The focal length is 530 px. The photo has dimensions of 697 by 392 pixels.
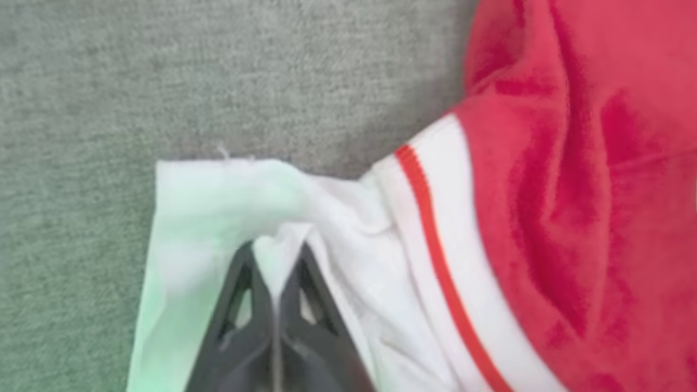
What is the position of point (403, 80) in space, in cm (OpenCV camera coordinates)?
(1.0, -2.2, 10.2)

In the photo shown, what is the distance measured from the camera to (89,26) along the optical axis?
0.286 feet

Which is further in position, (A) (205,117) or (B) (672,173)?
(B) (672,173)

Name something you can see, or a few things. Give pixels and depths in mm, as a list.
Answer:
- sleeve (193, 221): 93 mm

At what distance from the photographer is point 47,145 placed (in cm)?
8.7

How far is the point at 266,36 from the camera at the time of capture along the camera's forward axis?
9.5 centimetres

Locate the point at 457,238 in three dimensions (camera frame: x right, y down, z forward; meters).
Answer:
(0.020, 0.008, 0.103)

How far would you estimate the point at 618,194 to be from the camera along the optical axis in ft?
0.392

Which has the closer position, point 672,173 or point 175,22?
point 175,22

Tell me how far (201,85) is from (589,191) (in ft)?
0.254

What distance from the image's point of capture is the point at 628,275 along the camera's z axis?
12.3 centimetres

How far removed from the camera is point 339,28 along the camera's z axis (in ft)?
0.322

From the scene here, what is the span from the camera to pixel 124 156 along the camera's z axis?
3.56 inches

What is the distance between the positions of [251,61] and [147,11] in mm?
20

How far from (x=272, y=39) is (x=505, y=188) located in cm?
5.2

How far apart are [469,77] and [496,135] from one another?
1.4cm

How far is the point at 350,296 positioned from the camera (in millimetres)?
101
